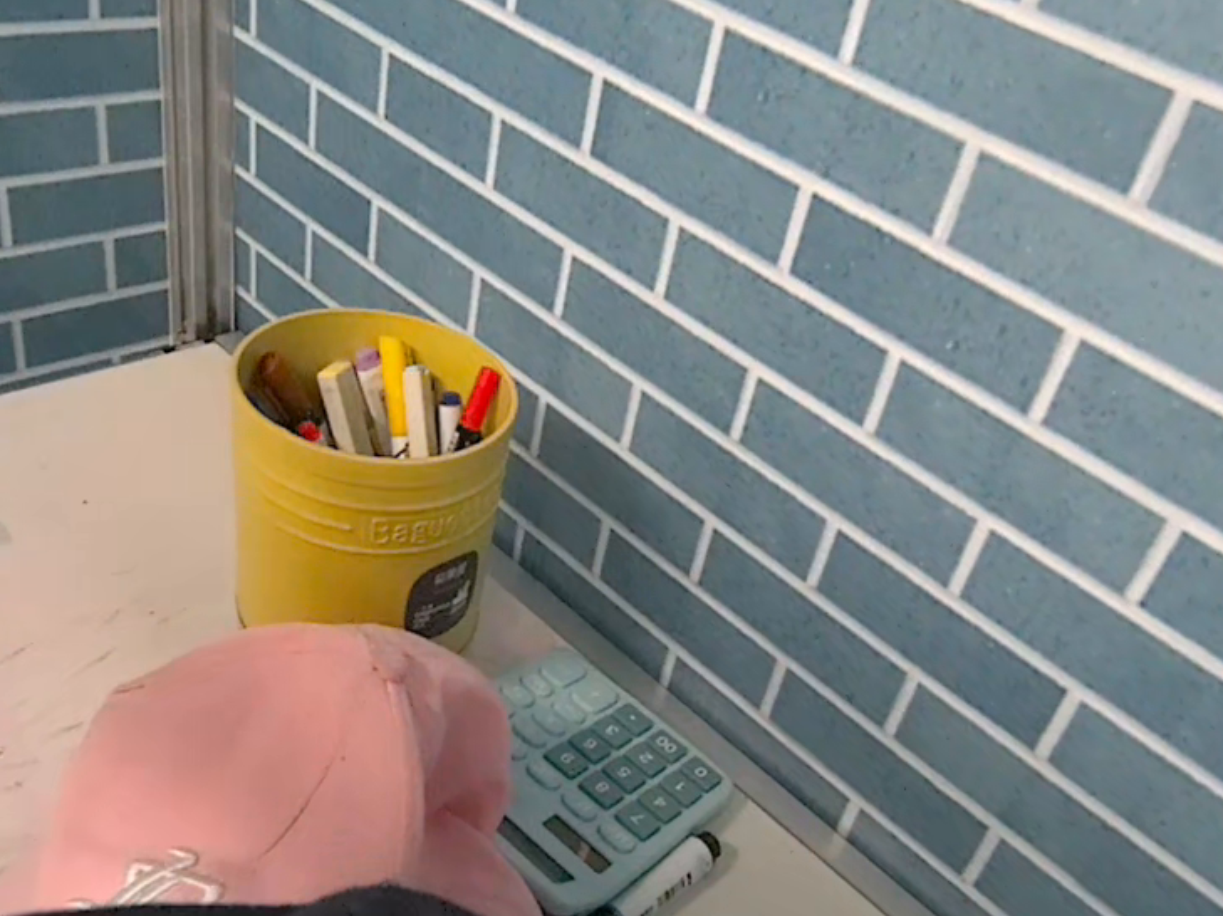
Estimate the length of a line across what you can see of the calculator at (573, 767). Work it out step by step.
True size ≈ 11.7 cm
Endpoints: (500, 677), (653, 867)
Size in the image = √((653 − 500)² + (867 − 677)²) = 244 px
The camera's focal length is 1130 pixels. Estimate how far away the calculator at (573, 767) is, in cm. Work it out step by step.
Distance = focal length × true size ÷ size in the image = 1130 × 11.7 ÷ 244 = 54.2 cm
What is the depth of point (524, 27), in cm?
55.0
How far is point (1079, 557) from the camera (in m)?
0.45
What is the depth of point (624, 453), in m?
0.60
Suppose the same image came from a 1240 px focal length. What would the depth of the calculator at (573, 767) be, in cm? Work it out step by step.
Distance = focal length × true size ÷ size in the image = 1240 × 11.7 ÷ 244 = 59.5 cm
